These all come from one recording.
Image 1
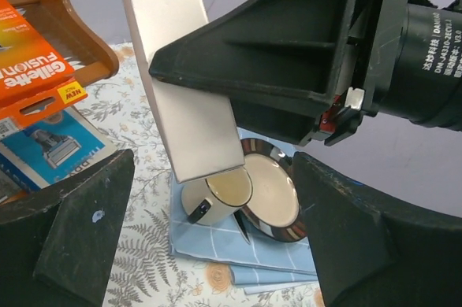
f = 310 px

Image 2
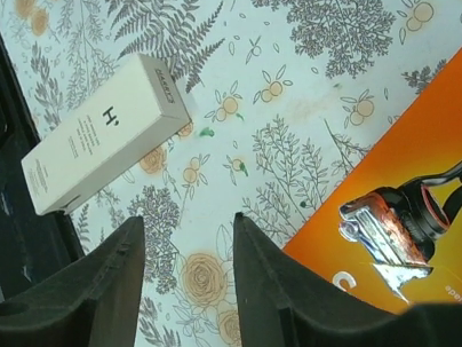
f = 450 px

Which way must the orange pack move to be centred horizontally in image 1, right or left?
right

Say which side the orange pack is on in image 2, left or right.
right

